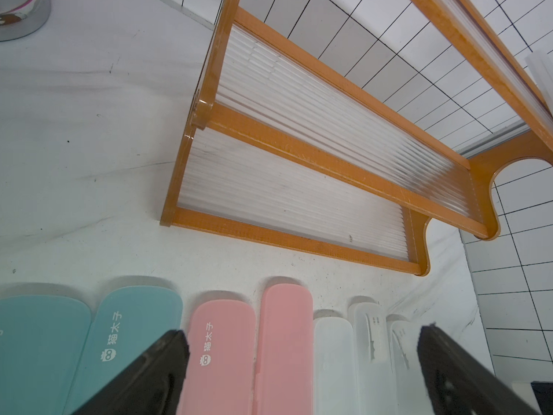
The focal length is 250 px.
Question: You're trying to reach the teal case seen at x=13, y=363. Move left or right?
Answer: Left.

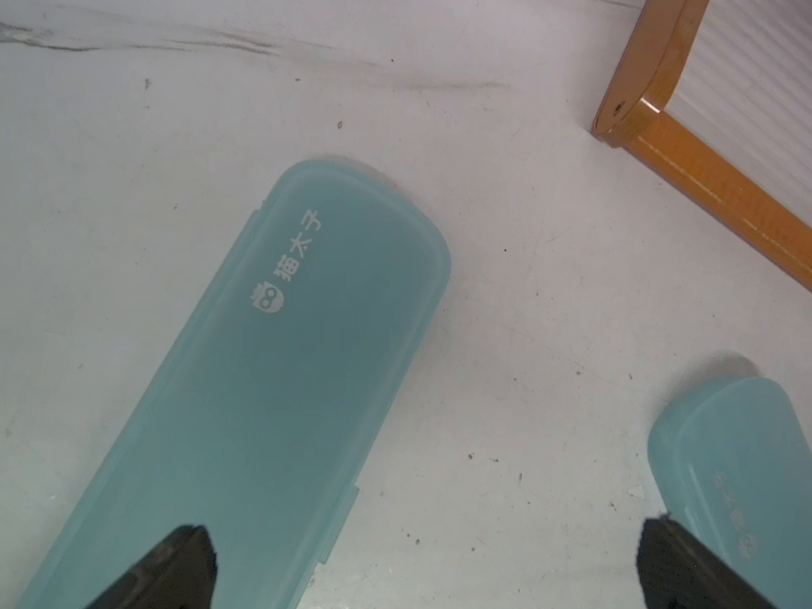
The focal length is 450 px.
Question: You're trying to reach the teal case seen at x=243, y=443. Move left or right?
Answer: Left.

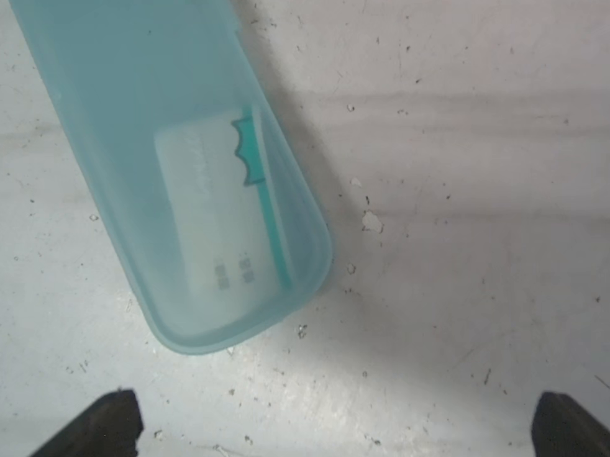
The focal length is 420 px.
Question: You're trying to reach the teal case seen at x=209, y=210. Move left or right?
Answer: Left.

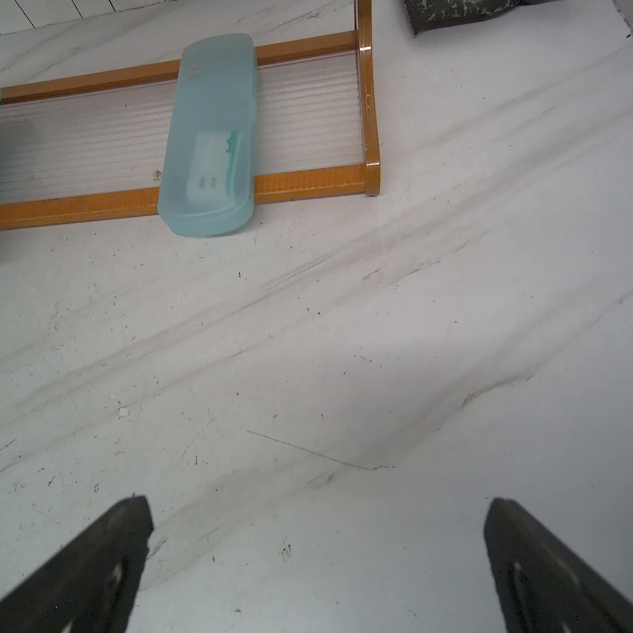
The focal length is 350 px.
Question: You're trying to reach the teal case seen at x=206, y=190. Move left or right?
Answer: Left.

